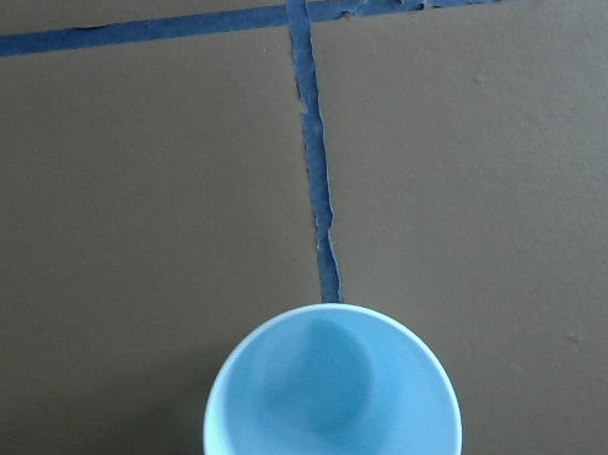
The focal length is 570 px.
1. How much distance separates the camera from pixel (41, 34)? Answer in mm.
Approximately 256 millimetres
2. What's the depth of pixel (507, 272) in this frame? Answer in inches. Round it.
Approximately 10 inches
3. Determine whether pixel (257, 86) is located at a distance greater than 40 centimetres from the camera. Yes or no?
No
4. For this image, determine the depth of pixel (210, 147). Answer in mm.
Approximately 257 millimetres
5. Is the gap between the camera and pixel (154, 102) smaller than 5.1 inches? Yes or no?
No
